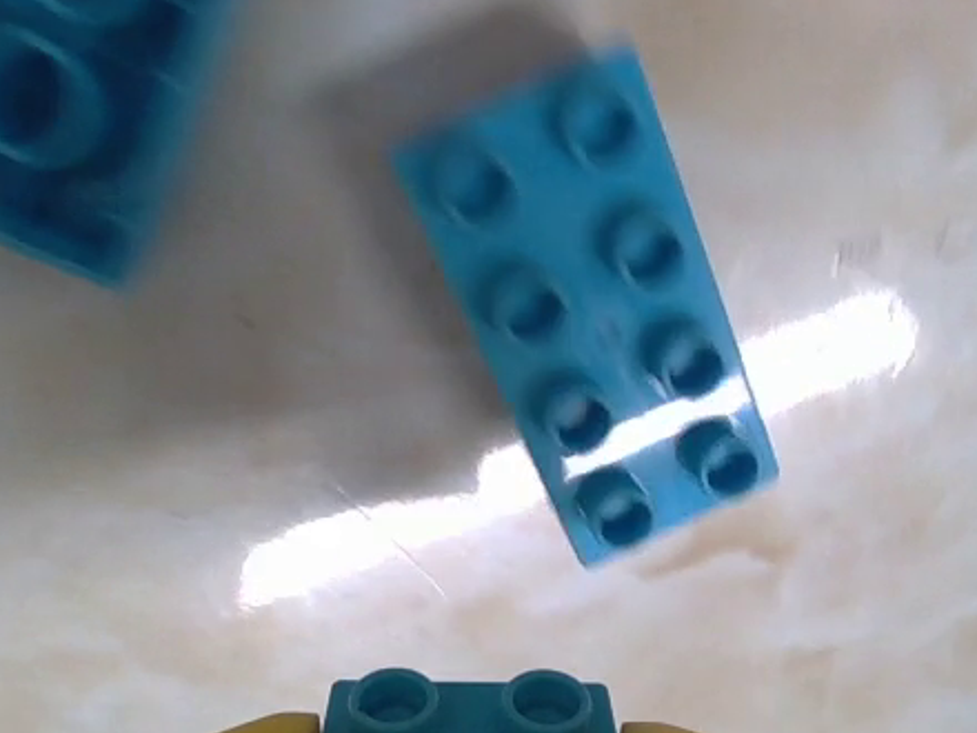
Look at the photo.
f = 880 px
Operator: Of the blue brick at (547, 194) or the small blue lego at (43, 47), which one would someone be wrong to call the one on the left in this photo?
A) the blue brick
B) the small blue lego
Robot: A
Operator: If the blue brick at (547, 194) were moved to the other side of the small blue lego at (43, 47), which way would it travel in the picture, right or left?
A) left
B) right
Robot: A
